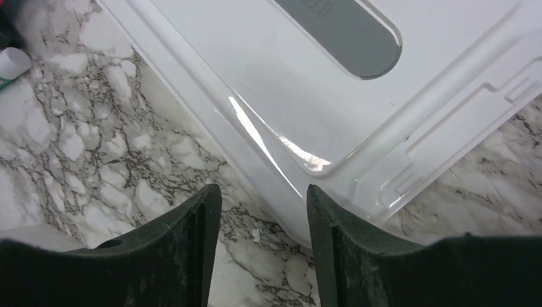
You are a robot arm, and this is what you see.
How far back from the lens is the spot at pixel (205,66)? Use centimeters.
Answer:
Maybe 18.8 cm.
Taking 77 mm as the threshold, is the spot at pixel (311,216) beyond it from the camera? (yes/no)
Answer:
yes
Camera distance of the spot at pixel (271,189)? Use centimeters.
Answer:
Around 17.5 cm.
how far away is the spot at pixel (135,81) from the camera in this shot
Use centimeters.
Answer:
Approximately 21.6 cm.
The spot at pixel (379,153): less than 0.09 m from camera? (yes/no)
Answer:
no
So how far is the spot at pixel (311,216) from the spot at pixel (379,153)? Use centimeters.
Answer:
roughly 5.9 cm
